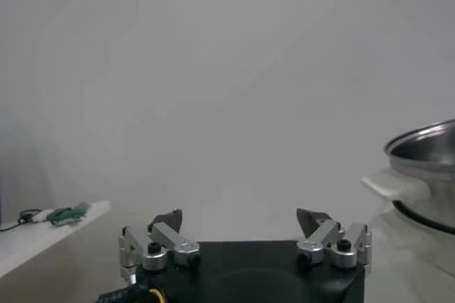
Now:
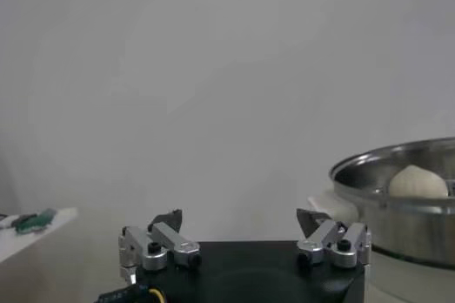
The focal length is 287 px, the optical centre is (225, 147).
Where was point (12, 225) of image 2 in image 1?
[47, 219]
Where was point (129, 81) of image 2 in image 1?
[154, 68]
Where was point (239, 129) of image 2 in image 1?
[272, 112]
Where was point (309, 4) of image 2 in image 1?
out of view
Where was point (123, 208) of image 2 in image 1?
[155, 200]
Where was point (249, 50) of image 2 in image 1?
[279, 27]
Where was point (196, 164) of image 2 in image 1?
[227, 152]
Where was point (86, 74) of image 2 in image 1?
[111, 64]
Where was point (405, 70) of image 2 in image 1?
out of view
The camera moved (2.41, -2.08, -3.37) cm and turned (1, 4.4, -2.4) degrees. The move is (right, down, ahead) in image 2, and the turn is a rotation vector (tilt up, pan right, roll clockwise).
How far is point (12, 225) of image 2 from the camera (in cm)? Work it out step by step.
Match in image 1: (47, 219)
Lens distortion: small
Corrected for the turn = (47, 219) rotated by (-1, -4.4, 2.4) degrees = (11, 220)
Parallax in y = 220 − 225 = -5 px, too small to triangulate
Depth ≈ 55.9 cm
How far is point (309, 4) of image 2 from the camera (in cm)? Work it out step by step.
Match in image 1: out of view, so can't triangulate
Depth ≈ 63.9 cm
